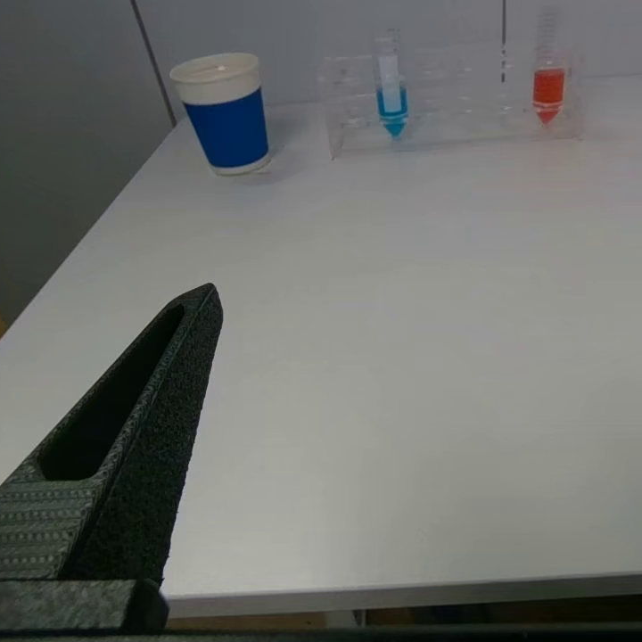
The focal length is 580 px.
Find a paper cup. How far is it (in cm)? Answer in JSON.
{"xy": [214, 78], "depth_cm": 48.2}
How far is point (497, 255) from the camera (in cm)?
40.2
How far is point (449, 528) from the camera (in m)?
0.25
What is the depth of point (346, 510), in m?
0.26
